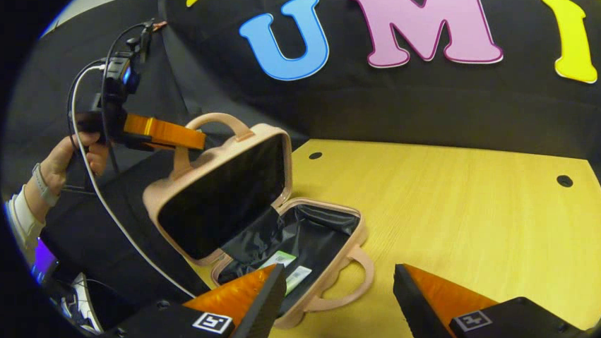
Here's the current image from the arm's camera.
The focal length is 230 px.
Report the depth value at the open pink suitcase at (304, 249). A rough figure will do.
467 mm.
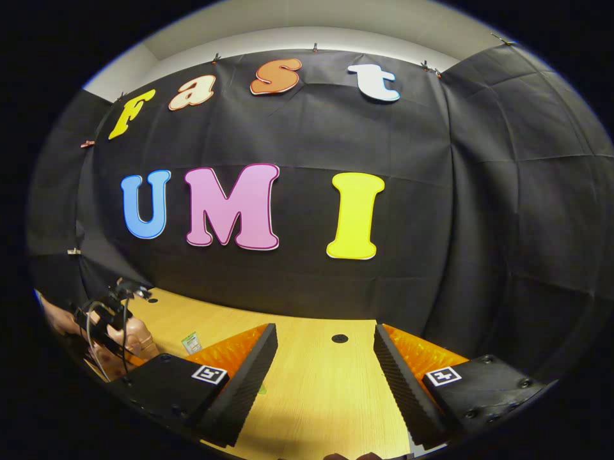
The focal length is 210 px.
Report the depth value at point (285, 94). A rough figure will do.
576 mm.
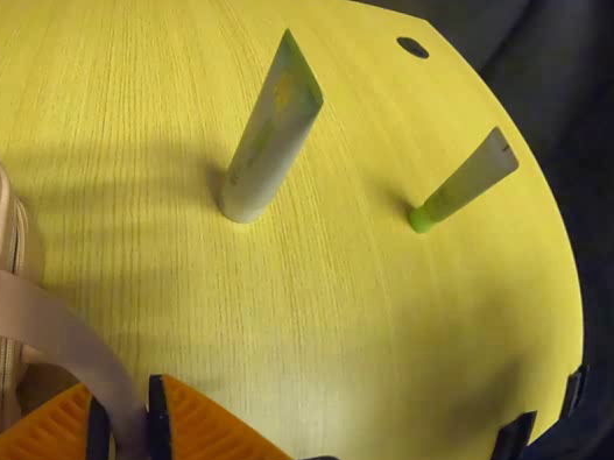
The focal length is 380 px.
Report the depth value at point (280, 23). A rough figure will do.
410 mm.
